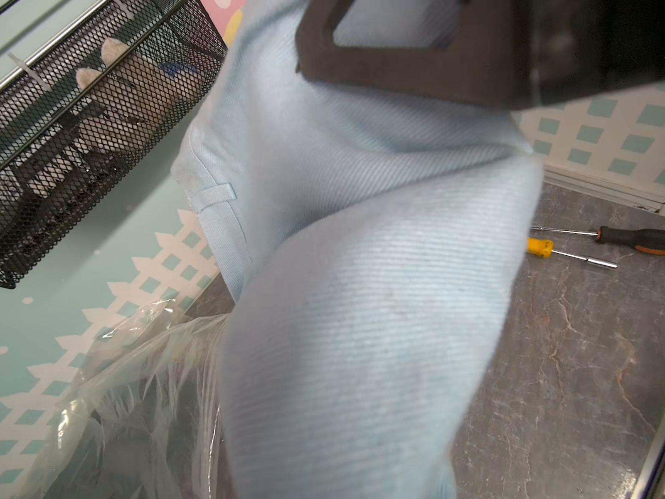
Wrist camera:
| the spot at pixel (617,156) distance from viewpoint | 461 millimetres |
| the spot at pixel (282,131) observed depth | 112 millimetres |
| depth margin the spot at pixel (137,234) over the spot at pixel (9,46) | 198 millimetres |
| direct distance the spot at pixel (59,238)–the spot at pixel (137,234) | 229 millimetres |
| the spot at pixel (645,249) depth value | 386 millimetres |
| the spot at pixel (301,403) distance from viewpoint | 68 millimetres |
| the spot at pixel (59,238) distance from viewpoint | 311 millimetres |
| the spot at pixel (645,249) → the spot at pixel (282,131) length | 529 millimetres |
